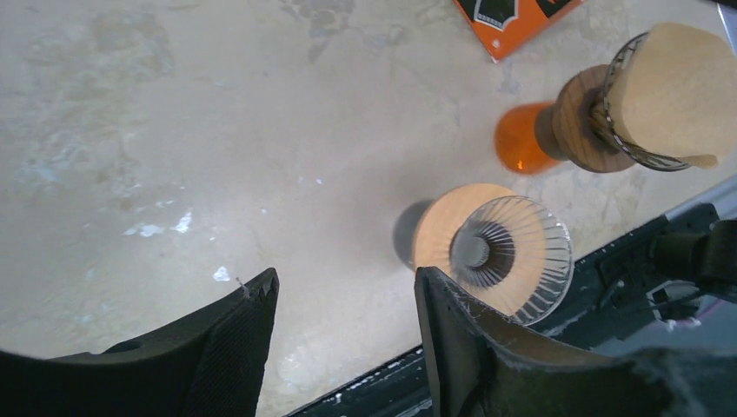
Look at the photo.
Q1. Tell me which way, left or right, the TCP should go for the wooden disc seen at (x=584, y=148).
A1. Right

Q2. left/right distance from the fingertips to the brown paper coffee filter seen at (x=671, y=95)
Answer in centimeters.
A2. Right 22.3 cm

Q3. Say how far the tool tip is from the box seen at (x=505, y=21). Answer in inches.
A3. 15.6 in

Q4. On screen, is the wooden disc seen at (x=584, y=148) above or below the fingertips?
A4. Above

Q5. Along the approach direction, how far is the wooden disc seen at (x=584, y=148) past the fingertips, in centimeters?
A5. 18.9 cm

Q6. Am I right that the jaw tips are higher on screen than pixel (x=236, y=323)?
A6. Yes

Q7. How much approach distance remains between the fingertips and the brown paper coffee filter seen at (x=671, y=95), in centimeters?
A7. 16.0 cm

